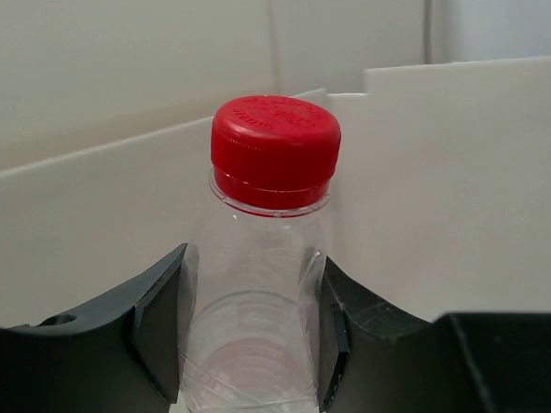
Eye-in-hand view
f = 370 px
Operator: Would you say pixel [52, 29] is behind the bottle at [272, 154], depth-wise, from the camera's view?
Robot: Yes.
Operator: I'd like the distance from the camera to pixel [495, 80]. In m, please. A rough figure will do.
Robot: It's roughly 0.48 metres from the lens.
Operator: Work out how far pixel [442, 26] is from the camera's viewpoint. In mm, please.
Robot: It's about 883 millimetres away.
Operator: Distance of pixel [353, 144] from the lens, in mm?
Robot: Somewhere near 651 millimetres.
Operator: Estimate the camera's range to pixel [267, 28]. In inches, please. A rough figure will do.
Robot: 23 inches or so.
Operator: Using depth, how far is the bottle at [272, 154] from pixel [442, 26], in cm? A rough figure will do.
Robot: Roughly 98 centimetres in a straight line.
